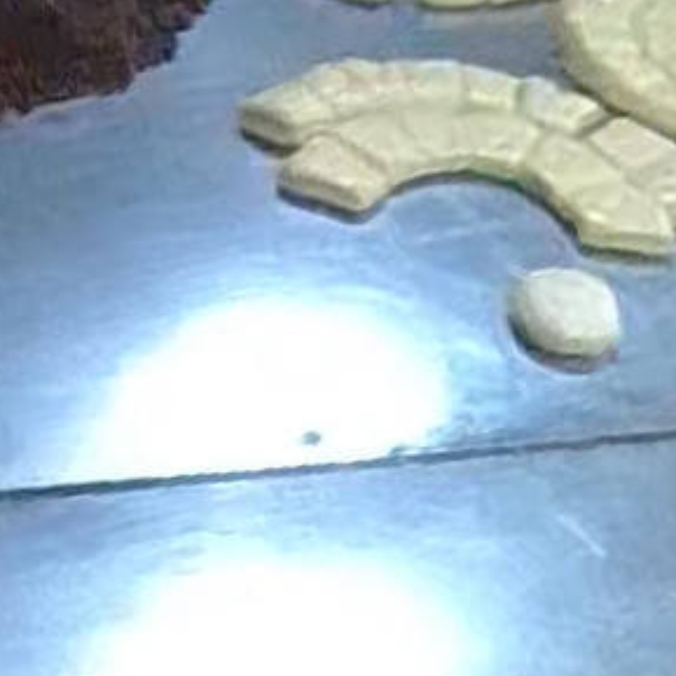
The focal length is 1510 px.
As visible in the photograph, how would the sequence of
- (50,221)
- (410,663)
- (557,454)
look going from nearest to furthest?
(410,663)
(557,454)
(50,221)

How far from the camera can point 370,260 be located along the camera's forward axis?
35.43 inches

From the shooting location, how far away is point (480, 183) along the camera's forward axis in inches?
37.58

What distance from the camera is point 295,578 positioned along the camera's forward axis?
2.323 ft

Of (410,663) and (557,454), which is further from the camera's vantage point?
(557,454)

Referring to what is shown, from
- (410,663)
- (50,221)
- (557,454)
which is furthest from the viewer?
(50,221)

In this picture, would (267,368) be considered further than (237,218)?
No

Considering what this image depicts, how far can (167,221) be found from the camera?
910 mm

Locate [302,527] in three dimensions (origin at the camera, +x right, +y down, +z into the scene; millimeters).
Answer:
(-17, 92, 738)

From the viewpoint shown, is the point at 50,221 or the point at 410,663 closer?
the point at 410,663

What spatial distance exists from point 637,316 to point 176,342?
0.263 meters

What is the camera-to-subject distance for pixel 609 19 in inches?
44.09

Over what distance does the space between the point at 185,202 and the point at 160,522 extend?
0.259 meters

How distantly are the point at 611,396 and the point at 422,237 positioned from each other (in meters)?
0.162

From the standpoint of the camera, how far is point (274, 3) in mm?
1150

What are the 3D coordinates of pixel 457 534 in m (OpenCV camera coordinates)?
(0.058, 0.096, 0.745)

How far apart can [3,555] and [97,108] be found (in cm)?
37.3

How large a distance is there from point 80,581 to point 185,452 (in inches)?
3.94

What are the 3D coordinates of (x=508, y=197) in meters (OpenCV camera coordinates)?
(0.105, -0.087, 0.943)

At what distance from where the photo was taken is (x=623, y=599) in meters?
0.728

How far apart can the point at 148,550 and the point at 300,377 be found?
147 millimetres

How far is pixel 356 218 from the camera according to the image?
0.929 metres

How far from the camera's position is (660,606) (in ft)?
2.390
